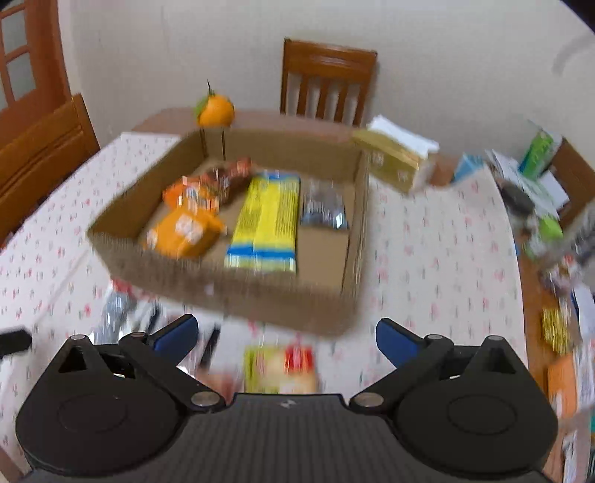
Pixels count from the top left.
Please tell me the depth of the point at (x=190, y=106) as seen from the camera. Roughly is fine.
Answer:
125 centimetres
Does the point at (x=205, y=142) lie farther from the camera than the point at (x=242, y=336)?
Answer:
yep
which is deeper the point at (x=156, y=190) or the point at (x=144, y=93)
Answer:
the point at (x=144, y=93)
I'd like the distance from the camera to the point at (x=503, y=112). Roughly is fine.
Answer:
83 centimetres
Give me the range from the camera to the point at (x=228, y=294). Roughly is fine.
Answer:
22 centimetres
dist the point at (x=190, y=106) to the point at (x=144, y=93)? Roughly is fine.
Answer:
33 centimetres
